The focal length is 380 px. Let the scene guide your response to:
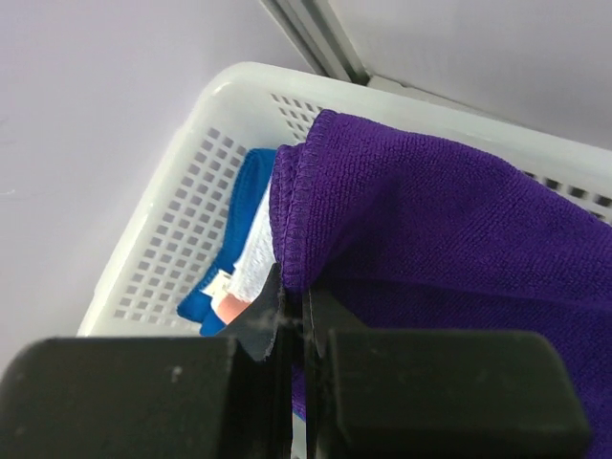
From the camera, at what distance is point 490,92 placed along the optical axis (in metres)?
0.26

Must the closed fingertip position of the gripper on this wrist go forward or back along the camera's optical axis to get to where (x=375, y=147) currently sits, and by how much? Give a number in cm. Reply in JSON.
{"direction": "back", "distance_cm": 2.0}

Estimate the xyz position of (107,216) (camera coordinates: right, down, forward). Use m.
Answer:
(-0.147, -0.011, 0.275)

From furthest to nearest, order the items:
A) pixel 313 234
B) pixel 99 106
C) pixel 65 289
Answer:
pixel 65 289 → pixel 99 106 → pixel 313 234

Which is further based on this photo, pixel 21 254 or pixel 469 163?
pixel 21 254

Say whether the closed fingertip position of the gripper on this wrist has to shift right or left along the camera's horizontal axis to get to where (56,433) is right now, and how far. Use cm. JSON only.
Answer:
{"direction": "left", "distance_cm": 1.6}

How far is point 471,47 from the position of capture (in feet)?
0.75

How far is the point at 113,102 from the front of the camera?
23.9 cm

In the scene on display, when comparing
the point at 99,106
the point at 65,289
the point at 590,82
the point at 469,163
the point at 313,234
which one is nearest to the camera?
the point at 313,234

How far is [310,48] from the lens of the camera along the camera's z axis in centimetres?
31.2

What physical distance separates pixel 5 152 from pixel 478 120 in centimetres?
25.8

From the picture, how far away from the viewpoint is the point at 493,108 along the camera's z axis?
0.28m

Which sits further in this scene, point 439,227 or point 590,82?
point 590,82

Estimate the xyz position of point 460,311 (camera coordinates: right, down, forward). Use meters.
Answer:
(0.059, 0.031, 0.143)

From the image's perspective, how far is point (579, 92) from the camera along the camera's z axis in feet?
0.69

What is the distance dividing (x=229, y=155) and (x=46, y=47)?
0.432 ft

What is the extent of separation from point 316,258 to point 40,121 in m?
0.20

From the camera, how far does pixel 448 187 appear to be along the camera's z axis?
0.450 feet

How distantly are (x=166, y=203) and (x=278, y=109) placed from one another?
0.357ft

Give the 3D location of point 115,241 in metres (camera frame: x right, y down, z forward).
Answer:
(-0.148, 0.008, 0.288)

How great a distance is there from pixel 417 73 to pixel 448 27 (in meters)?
0.07

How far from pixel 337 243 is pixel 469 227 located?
5.2 centimetres

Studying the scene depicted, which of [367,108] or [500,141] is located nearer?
[500,141]

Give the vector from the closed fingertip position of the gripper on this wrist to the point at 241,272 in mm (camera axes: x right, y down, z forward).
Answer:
(-43, 11, 119)

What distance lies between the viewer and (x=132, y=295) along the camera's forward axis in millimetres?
287

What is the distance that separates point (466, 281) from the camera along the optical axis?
0.466 ft

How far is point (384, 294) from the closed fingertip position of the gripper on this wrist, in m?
0.03
